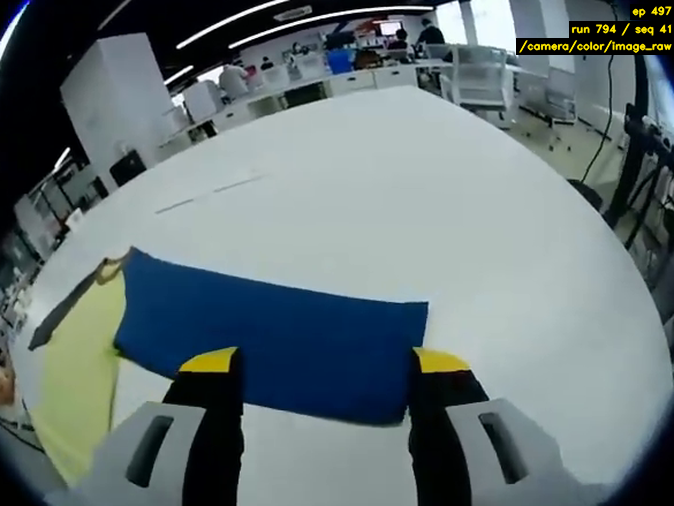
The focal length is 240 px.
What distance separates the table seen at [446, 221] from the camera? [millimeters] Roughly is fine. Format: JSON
{"estimate_mm": 216}
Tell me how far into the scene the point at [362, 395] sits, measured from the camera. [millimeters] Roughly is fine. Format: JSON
{"estimate_mm": 127}
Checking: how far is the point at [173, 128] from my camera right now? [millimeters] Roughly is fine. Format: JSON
{"estimate_mm": 1929}
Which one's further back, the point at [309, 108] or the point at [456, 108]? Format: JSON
{"estimate": "point at [309, 108]"}
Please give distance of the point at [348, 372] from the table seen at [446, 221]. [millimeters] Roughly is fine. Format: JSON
{"estimate_mm": 162}
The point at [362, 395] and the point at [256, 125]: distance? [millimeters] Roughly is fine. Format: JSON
{"estimate_mm": 864}
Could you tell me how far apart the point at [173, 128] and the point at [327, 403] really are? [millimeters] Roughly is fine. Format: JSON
{"estimate_mm": 2877}
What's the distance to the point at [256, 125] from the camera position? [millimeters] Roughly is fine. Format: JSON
{"estimate_mm": 739}
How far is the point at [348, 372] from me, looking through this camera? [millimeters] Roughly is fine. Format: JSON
{"estimate_mm": 139}
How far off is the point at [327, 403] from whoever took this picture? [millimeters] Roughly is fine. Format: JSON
{"estimate_mm": 128}
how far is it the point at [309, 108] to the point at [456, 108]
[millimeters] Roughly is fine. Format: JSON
{"estimate_mm": 481}
